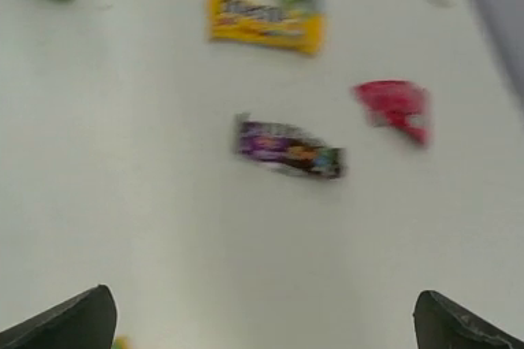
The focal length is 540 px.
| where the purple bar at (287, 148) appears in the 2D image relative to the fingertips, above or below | above |
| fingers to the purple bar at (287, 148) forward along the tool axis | 351 millimeters |
